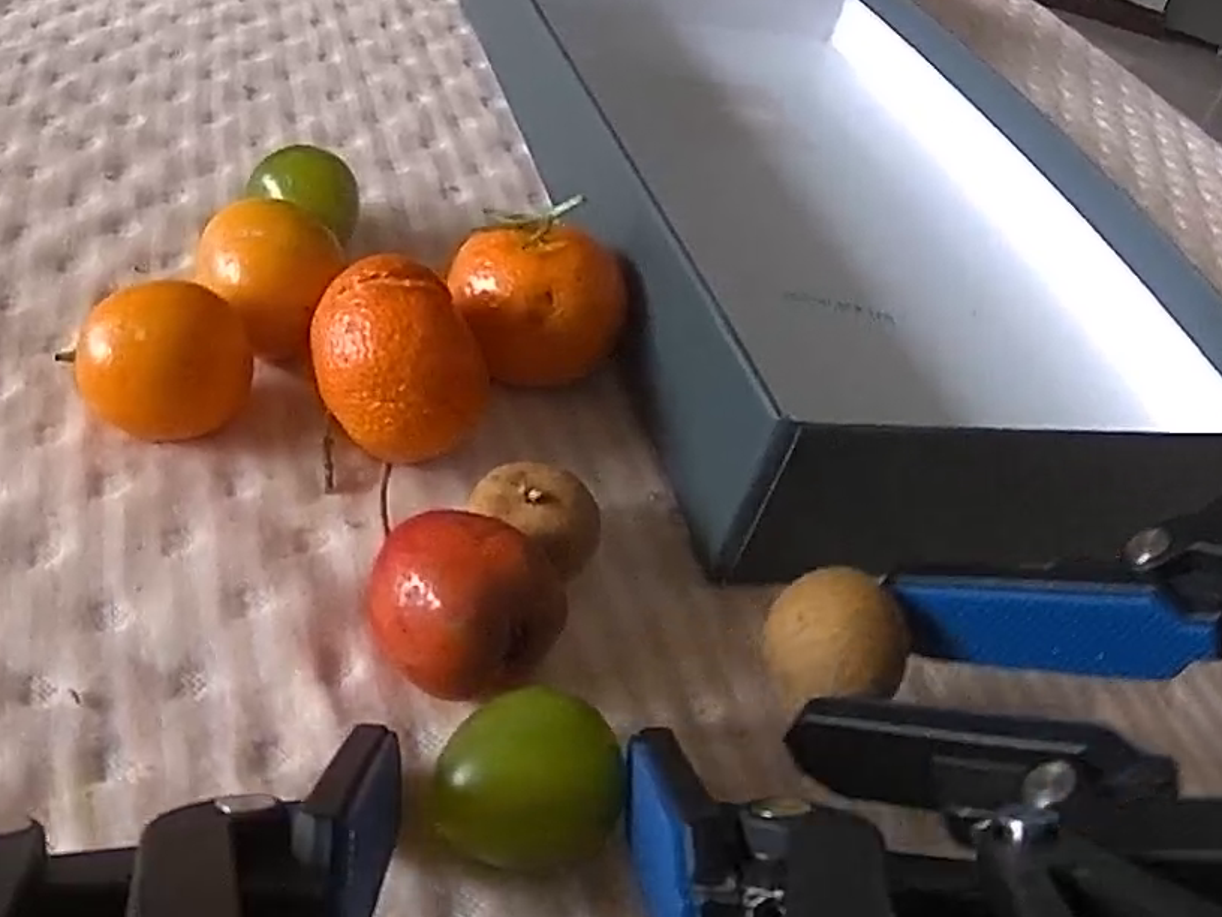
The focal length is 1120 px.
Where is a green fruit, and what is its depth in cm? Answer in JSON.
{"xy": [529, 782], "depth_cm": 14.6}
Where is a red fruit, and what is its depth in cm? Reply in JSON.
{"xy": [461, 592], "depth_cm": 16.7}
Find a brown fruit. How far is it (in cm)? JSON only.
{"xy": [536, 498], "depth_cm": 19.0}
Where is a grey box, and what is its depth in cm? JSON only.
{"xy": [911, 342], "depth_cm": 28.1}
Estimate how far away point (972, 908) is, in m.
0.09
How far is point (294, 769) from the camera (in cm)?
16.7
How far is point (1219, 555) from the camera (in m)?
0.14
